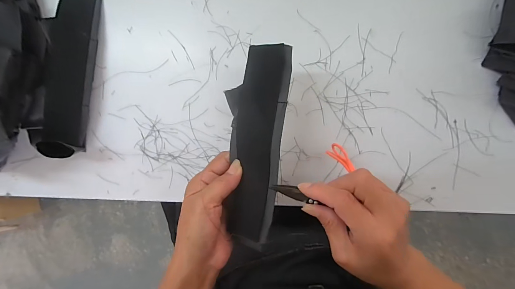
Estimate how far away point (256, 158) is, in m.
0.246
